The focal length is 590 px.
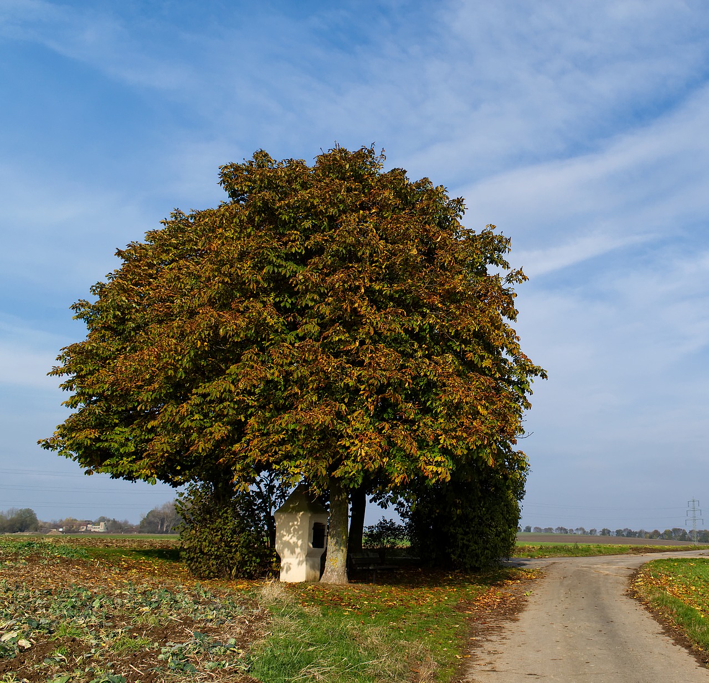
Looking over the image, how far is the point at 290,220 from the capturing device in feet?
52.5

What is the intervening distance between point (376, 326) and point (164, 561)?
1134 centimetres

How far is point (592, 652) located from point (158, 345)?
37.1 ft

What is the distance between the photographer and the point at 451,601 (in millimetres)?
14312

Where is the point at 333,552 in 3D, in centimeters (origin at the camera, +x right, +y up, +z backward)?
(-55, -560, -1559)

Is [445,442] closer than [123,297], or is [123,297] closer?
[445,442]

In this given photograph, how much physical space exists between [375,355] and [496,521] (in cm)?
932

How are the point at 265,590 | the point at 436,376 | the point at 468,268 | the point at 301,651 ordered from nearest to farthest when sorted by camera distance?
the point at 301,651, the point at 265,590, the point at 436,376, the point at 468,268

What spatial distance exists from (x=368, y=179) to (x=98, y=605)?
12.6 metres

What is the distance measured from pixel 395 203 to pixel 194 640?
40.3ft

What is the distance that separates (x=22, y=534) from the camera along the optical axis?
36.9 metres

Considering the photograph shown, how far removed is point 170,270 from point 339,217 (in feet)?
20.2

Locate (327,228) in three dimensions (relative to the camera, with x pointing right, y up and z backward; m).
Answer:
(-0.73, 3.01, -15.63)

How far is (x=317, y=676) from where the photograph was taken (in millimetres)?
6516

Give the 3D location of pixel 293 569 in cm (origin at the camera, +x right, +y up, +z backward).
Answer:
(-160, -601, -1556)

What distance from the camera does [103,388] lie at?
17.0 m

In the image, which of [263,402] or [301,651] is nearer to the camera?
[301,651]

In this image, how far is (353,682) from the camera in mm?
6617

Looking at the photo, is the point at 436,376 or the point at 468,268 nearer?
the point at 436,376

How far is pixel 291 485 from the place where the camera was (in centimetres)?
1459

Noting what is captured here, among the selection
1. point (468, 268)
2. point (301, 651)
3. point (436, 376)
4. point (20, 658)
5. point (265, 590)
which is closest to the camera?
point (20, 658)

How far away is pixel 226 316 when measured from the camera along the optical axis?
545 inches

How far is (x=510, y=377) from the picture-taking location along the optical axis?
1652cm
